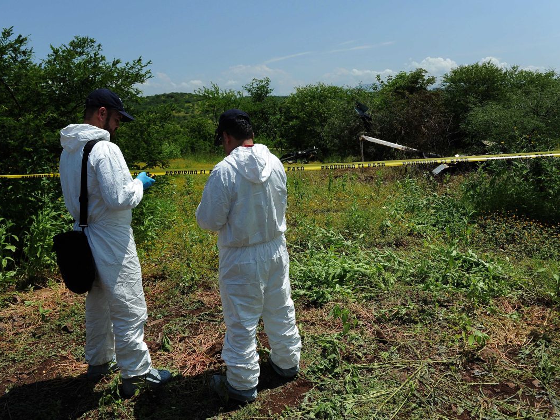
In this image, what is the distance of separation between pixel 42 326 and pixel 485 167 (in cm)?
718

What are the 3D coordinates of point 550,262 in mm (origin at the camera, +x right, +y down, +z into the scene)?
(2879, 562, 4244)

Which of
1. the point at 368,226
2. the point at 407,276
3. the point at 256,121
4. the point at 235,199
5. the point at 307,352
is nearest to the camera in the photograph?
the point at 235,199

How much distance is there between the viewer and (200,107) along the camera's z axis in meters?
19.0

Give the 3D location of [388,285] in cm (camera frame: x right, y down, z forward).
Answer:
(109, 76, 408)

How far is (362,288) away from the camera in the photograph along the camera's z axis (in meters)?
4.21

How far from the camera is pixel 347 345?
3.27 meters

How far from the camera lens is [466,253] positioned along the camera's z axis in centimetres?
442

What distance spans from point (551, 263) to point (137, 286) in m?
4.09

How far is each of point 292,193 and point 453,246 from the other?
3.98 meters

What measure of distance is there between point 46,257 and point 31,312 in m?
0.74

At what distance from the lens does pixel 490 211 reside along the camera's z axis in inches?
237

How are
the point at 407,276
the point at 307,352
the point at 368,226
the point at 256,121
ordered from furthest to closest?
the point at 256,121, the point at 368,226, the point at 407,276, the point at 307,352

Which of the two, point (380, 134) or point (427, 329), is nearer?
point (427, 329)

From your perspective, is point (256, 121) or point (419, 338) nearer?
point (419, 338)

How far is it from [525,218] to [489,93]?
33.0 feet

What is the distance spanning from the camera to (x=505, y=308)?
358 cm

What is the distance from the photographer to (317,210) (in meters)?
7.30

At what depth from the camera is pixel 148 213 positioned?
234 inches

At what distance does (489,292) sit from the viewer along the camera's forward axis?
148 inches

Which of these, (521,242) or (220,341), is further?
(521,242)

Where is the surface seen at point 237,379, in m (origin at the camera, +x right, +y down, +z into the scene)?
(-0.28, 1.10, 2.65)

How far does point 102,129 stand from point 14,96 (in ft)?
11.5
